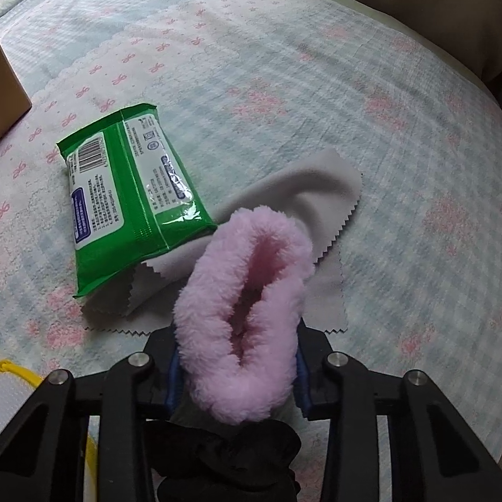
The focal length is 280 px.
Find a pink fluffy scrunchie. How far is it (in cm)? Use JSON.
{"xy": [230, 357], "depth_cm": 8.5}
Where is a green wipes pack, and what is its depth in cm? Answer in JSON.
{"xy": [136, 205], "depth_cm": 12.4}
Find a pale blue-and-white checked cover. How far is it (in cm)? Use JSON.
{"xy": [258, 74], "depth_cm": 20.3}
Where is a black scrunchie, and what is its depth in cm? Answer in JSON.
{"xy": [211, 474], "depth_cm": 6.8}
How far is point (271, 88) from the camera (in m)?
0.20
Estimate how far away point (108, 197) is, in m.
0.13
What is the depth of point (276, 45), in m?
0.23
